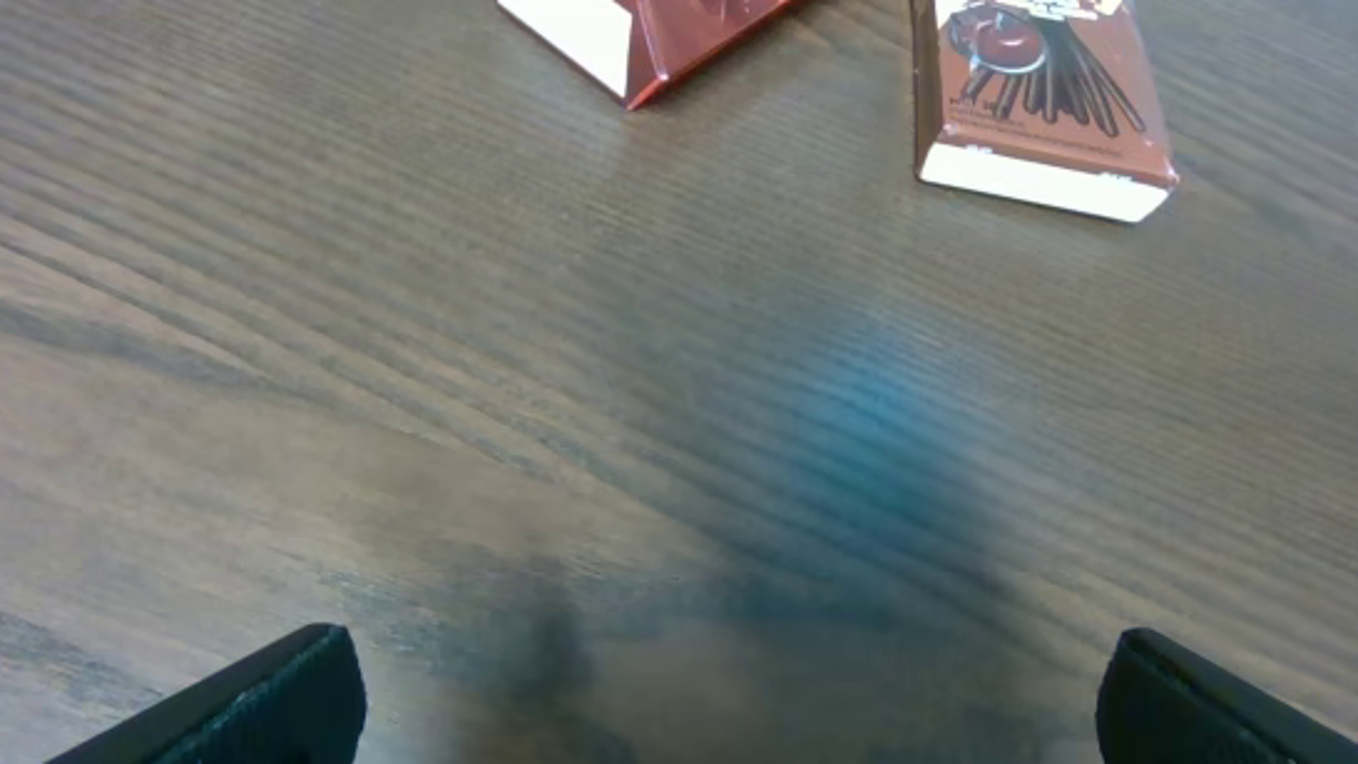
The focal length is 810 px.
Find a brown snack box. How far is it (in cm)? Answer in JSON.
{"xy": [1043, 130], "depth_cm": 23.9}
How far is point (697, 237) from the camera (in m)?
0.23
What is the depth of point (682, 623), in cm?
17.9
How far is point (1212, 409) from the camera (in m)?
0.24
